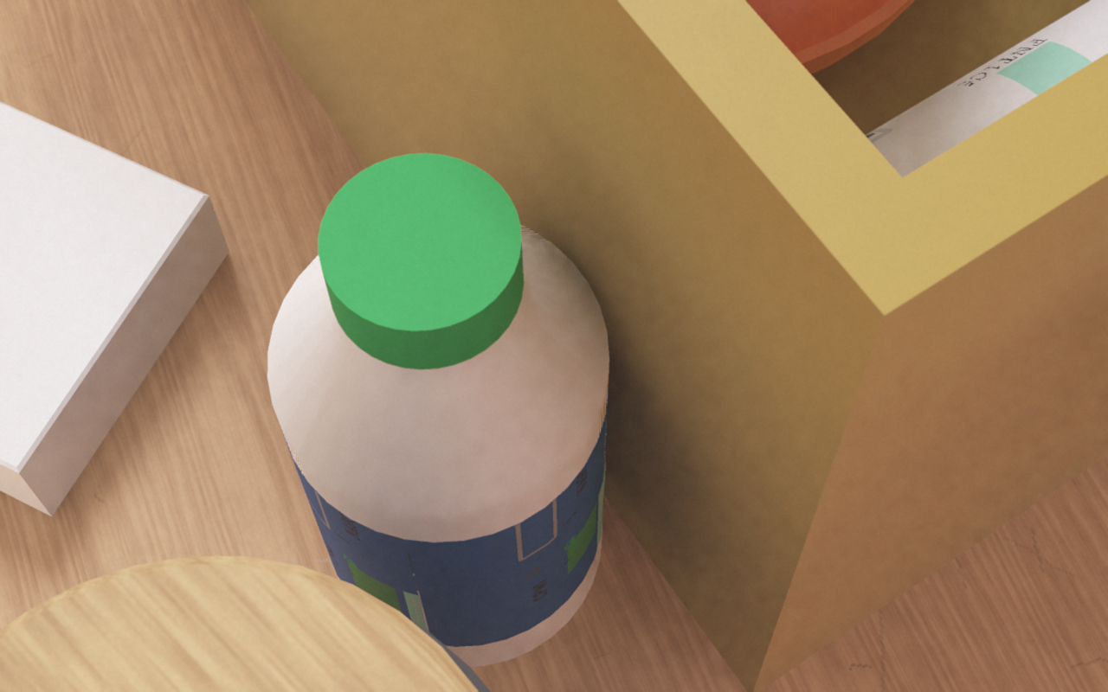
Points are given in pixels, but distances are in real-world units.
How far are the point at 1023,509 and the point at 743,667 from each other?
0.235 feet

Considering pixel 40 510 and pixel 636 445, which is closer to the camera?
pixel 636 445

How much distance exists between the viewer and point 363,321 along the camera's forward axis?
252 millimetres

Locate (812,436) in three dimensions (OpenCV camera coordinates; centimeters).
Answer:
(3.6, 1.3, 24.4)

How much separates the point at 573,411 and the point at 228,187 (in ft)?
0.518

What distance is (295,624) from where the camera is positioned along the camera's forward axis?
0.219m

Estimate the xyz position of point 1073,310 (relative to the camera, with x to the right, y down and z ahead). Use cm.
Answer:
(7.6, -0.5, 25.5)

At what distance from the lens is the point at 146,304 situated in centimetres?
37.3

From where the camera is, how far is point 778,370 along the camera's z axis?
0.242 meters

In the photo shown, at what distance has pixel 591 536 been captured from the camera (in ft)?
1.104

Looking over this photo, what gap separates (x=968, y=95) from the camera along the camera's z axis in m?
0.358

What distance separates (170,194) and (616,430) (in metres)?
0.115

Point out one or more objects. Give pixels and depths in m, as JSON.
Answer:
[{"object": "bottle", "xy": [447, 406], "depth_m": 0.268}]

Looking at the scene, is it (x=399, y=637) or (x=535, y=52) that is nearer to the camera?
(x=399, y=637)

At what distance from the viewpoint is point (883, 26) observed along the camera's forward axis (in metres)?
0.382

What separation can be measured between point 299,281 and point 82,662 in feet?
0.306

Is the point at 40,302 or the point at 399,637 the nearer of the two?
the point at 399,637

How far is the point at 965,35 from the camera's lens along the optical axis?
0.423 meters
